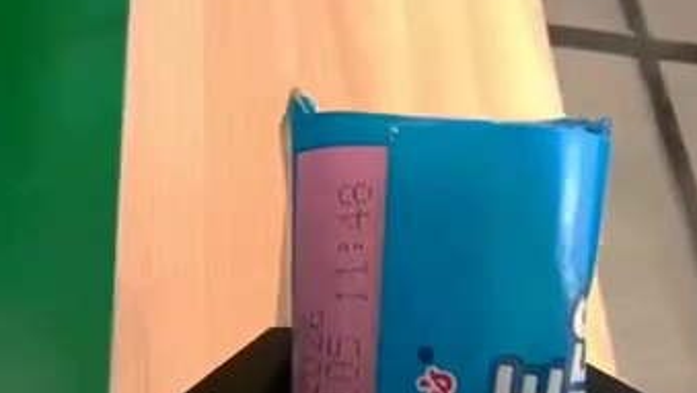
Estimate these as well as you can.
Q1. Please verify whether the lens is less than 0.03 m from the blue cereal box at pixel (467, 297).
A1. No.

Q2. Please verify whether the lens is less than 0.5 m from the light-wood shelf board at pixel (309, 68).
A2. Yes.

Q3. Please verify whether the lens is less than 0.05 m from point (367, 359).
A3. No.

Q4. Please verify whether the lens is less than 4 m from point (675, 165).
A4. Yes.

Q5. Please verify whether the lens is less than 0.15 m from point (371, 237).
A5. Yes.

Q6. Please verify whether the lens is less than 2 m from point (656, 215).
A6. Yes.

